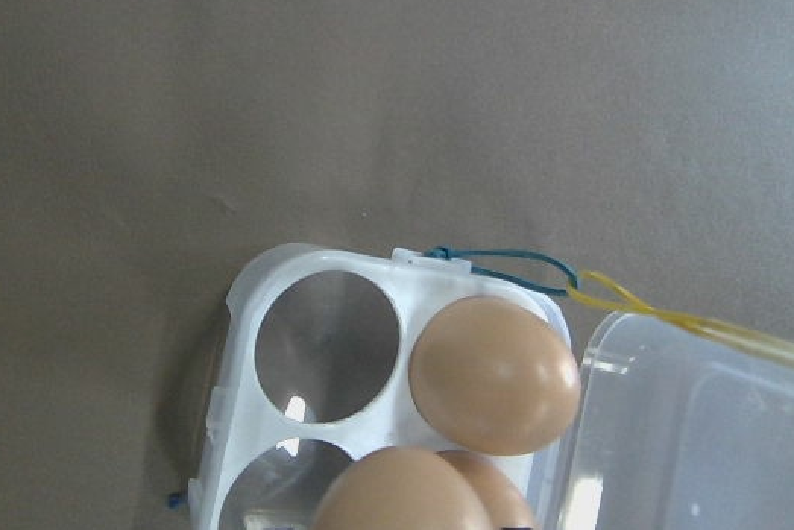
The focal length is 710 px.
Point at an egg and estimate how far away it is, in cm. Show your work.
Position in the image: (494, 377)
Opposite edges: (425, 327), (564, 430)
Apparent size = sqrt((564 - 425)^2 + (430 - 327)^2) = 173 px
Real size ≈ 4.6 cm
Distance = focal length * real size / apparent size = 710 * 4.6 / 173 = 18.9 cm
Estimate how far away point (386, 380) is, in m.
0.204
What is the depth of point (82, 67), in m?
0.199
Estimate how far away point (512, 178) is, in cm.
24.9
